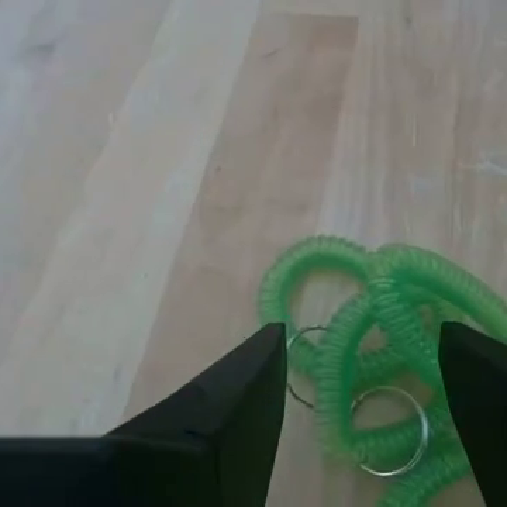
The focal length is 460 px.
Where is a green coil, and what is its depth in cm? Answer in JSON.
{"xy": [414, 283], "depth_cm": 12.8}
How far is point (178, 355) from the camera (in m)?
0.14
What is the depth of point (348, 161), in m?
0.17
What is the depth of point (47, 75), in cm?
20.8
